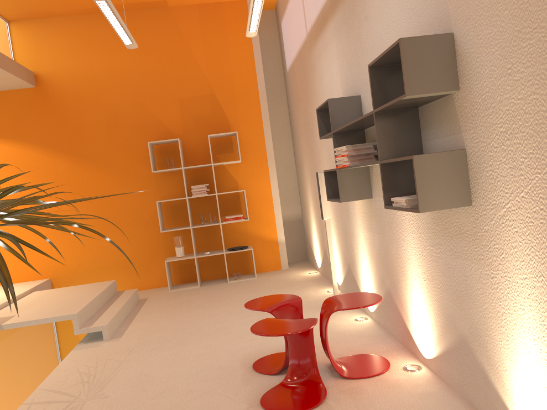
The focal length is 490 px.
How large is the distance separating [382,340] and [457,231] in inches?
60.1

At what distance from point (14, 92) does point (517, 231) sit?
21.9 feet

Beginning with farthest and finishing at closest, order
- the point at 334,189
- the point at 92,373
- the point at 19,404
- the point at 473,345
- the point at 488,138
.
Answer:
the point at 19,404, the point at 334,189, the point at 92,373, the point at 473,345, the point at 488,138

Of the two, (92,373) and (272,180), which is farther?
(272,180)

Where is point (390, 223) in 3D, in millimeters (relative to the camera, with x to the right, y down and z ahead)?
(815, 130, 3422)

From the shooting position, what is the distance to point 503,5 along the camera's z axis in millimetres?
1817

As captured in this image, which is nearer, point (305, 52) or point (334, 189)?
point (334, 189)

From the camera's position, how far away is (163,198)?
6866 mm

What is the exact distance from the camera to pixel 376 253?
12.6 ft

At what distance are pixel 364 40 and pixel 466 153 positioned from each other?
1.55 m

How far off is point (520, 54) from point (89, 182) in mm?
6056

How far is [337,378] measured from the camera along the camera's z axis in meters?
3.09

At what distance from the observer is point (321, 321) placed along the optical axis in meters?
3.26

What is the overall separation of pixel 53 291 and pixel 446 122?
5.20 meters

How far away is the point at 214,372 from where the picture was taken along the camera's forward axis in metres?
3.46

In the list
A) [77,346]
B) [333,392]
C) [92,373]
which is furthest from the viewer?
[77,346]

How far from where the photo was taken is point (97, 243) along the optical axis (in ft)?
22.3

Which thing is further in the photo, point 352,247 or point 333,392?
point 352,247

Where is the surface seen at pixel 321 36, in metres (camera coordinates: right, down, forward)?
(0.46, -1.62, 4.70)

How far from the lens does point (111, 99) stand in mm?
6746

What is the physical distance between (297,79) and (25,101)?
3.67 metres

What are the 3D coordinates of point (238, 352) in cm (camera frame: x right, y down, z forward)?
(-27, 115, 380)

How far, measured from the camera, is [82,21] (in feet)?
21.9
